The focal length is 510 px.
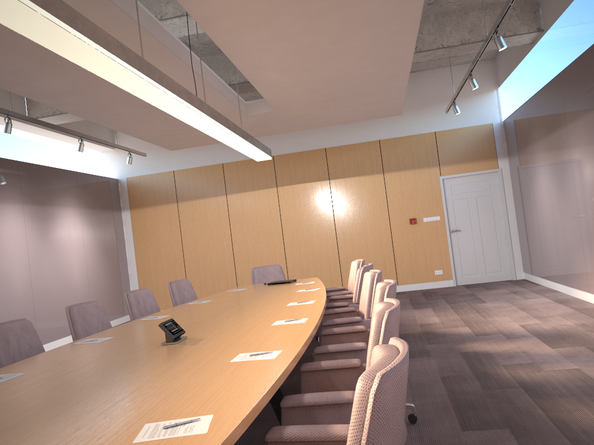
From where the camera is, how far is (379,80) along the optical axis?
6.28 m

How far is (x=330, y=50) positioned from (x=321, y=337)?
2834mm

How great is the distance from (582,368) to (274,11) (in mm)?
3743

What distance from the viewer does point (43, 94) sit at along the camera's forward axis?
528 cm

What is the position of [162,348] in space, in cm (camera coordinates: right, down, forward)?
(-82, 76, 312)

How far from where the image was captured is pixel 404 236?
10.1 m

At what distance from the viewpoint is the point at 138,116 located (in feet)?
21.5

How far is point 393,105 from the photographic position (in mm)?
7689

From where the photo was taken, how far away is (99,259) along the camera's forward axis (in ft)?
32.8

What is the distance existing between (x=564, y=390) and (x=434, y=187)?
669 centimetres

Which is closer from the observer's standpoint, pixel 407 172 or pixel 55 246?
pixel 55 246

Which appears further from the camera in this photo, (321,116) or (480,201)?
(480,201)

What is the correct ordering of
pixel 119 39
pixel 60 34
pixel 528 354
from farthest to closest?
pixel 528 354 > pixel 119 39 > pixel 60 34

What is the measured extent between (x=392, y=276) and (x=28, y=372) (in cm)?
803

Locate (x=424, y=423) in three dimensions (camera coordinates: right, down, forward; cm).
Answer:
(84, 132, 339)

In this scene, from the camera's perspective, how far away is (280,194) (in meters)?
10.5

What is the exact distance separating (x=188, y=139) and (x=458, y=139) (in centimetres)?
518

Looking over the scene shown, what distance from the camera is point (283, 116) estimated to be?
7528 millimetres

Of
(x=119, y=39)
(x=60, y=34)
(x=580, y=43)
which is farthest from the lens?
(x=580, y=43)

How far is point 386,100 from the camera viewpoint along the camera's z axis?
7315 millimetres

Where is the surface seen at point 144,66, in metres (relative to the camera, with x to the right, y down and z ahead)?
(-0.94, -0.97, 3.19)

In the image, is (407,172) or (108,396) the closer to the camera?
(108,396)

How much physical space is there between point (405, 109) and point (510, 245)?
131 inches
